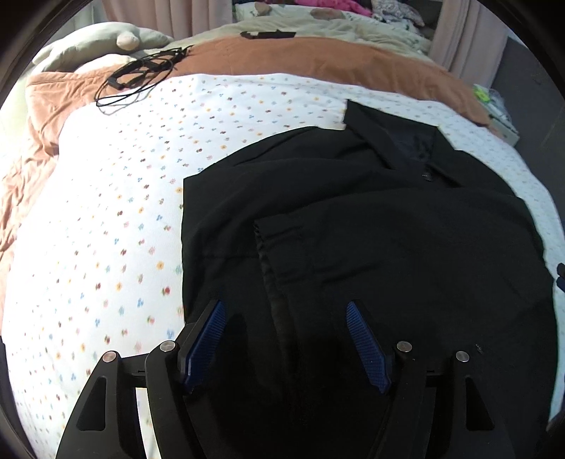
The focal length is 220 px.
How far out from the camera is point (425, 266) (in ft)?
0.48

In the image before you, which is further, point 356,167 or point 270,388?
point 356,167

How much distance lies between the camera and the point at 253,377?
0.382 feet

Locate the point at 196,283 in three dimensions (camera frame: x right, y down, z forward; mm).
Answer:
(-61, 27, 141)

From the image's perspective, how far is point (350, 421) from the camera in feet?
0.33

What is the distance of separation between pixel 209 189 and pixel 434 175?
25.9cm

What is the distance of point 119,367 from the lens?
0.06 metres

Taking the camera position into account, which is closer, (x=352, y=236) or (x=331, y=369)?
(x=331, y=369)

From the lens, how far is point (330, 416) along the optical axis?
102 millimetres

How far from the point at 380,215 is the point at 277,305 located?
0.364 feet

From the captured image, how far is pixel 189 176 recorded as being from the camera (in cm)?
20.6

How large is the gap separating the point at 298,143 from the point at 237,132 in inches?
3.95

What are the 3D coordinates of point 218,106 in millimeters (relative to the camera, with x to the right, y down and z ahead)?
(-104, -222, 283)

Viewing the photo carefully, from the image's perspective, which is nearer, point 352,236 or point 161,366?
point 161,366

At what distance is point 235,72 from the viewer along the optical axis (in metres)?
0.30

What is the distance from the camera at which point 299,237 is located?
151 millimetres

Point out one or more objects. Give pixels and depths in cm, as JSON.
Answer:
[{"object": "black shirt", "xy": [388, 240], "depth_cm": 15.4}]
